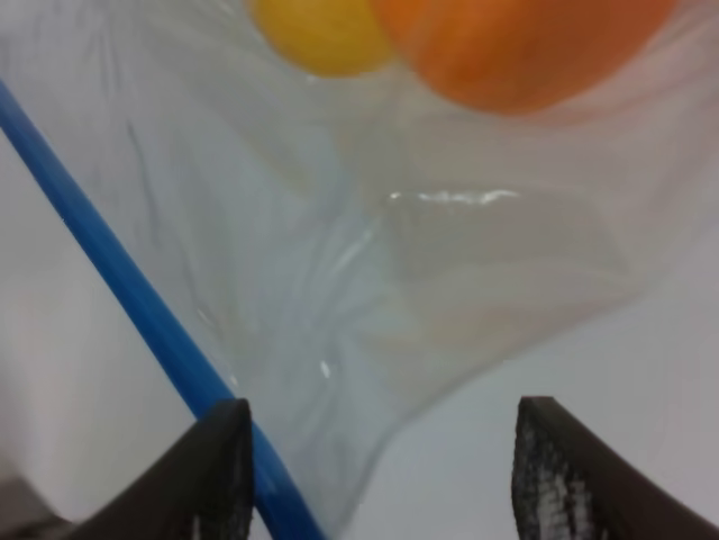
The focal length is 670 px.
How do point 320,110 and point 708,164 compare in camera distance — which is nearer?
point 708,164

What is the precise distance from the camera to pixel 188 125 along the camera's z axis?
313mm

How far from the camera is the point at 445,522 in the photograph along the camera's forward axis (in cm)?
22.8

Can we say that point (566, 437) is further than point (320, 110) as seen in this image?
No

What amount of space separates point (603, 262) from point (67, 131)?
0.321 meters

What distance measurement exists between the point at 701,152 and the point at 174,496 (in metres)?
0.146

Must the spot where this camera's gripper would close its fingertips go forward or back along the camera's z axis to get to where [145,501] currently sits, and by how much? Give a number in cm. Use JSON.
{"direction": "back", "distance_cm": 3.5}

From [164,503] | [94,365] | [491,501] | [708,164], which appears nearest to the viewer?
[164,503]

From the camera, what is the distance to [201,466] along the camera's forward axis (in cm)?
9.2

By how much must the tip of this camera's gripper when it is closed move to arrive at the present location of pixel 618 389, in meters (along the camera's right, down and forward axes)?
(0.066, 0.001, 0.066)

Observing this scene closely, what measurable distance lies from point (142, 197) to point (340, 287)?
14.3 cm

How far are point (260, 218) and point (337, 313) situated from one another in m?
0.057

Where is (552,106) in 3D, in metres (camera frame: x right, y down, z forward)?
(0.055, -0.047, 0.191)

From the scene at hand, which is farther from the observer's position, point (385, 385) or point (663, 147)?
point (385, 385)

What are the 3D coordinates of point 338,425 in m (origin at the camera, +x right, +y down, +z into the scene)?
(-0.007, 0.058, 0.259)

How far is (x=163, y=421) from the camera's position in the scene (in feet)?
1.174

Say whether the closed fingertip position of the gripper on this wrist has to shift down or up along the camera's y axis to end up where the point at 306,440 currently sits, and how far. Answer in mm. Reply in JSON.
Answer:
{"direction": "down", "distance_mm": 36}

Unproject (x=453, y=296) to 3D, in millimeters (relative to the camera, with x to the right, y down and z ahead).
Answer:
(31, 7, 221)

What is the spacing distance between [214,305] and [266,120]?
3.47 inches

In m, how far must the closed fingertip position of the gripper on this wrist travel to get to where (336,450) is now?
0.146

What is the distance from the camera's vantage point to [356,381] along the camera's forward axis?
0.252 m

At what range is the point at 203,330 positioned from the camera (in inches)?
12.45

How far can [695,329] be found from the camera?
171mm

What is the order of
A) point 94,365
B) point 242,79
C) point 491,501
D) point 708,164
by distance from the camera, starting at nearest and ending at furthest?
point 708,164, point 491,501, point 242,79, point 94,365

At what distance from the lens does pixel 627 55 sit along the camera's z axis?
0.565 ft

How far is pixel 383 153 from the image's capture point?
0.775 ft

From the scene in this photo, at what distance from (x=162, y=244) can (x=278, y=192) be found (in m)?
0.090
